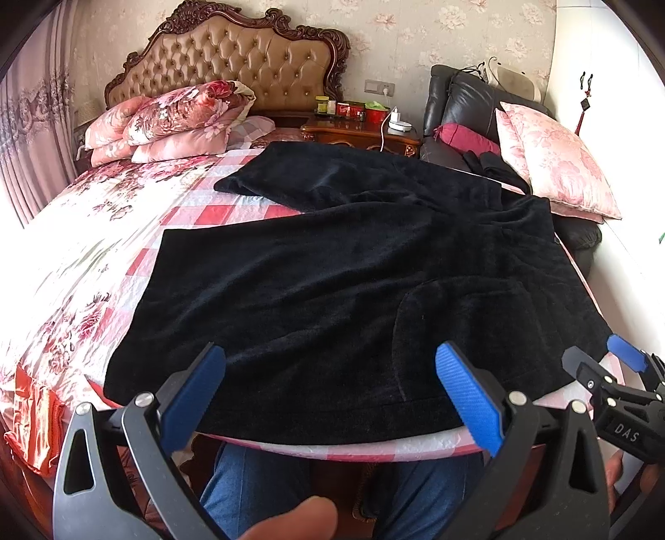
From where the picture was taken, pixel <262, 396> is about 0.207 m away.
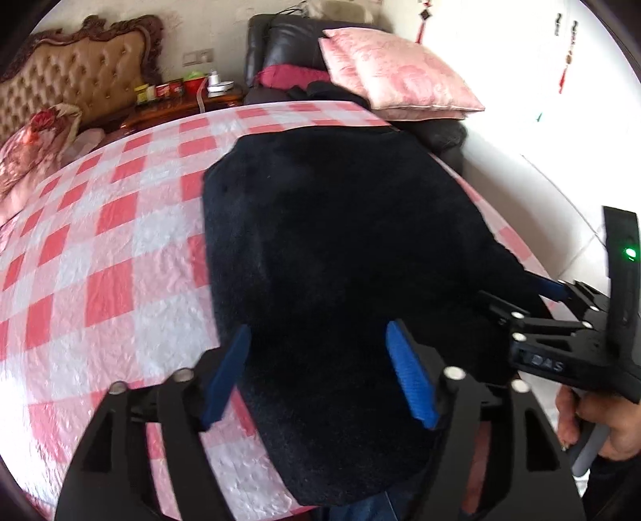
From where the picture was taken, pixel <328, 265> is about 0.149 m away.
